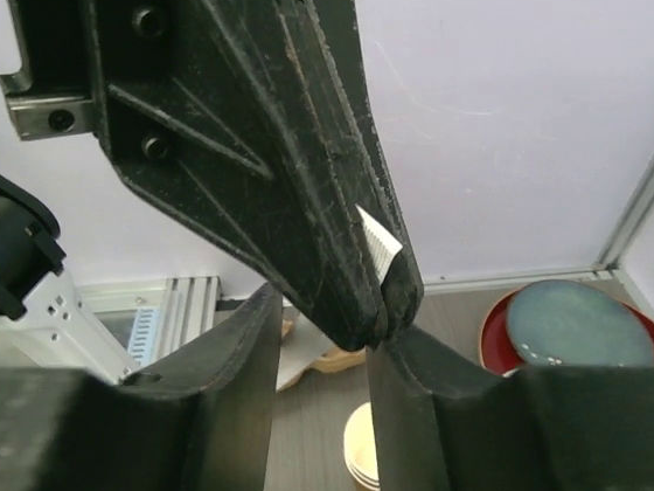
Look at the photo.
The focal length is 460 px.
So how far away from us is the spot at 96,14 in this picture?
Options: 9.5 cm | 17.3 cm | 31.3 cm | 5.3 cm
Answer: 9.5 cm
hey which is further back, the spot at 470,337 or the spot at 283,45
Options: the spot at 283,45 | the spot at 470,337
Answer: the spot at 470,337
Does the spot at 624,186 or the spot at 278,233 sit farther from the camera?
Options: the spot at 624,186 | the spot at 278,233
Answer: the spot at 624,186
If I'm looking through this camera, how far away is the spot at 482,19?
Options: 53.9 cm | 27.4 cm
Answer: 53.9 cm
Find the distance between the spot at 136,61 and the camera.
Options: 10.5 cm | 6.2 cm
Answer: 10.5 cm
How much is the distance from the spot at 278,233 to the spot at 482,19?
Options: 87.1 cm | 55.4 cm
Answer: 55.4 cm
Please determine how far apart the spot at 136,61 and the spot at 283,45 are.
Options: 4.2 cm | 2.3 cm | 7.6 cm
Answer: 4.2 cm
